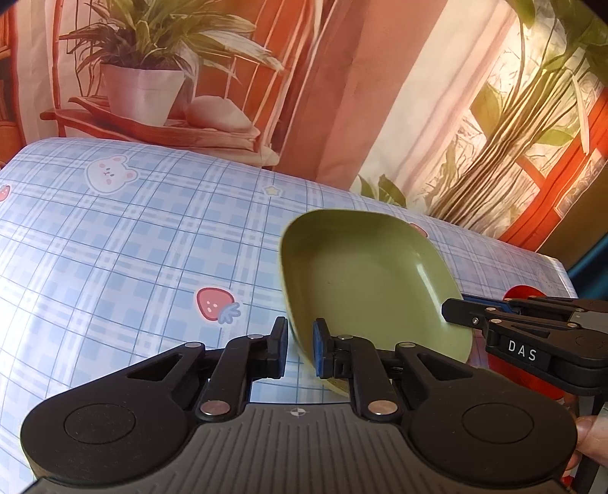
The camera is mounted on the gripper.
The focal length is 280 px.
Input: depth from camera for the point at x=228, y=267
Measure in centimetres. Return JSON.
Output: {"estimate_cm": 19.4}
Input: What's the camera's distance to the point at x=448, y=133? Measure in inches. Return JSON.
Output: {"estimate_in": 12.0}
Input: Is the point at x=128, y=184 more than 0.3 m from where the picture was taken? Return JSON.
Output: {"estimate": false}
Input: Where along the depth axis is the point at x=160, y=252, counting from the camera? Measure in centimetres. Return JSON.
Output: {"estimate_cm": 18.5}
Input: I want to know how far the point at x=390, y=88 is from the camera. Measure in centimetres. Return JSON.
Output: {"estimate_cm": 27.8}
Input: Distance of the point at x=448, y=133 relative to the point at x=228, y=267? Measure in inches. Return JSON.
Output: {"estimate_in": 12.3}
